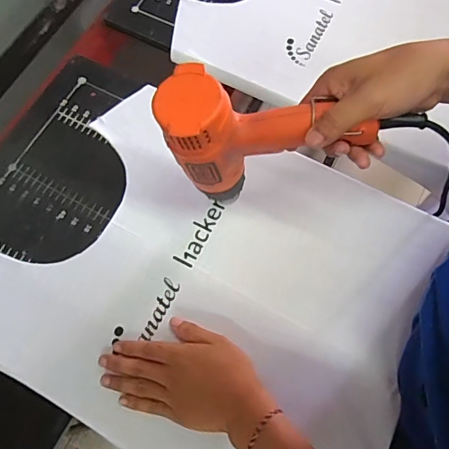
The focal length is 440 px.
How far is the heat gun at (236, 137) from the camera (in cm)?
40.7
